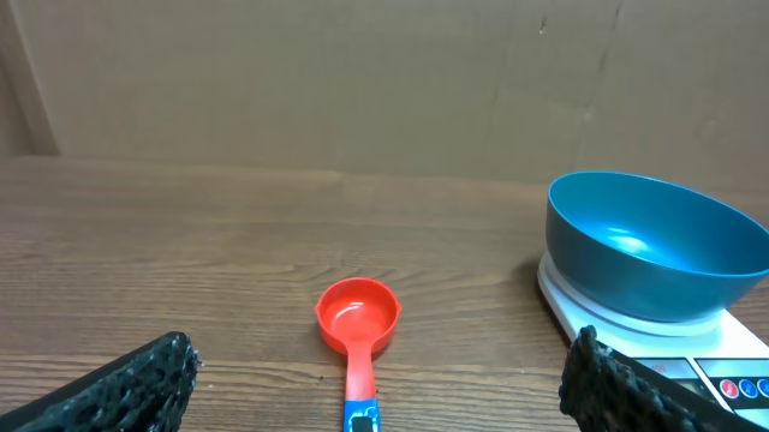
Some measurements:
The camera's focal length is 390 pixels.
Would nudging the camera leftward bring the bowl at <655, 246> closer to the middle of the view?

no

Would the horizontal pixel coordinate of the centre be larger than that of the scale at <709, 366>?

no

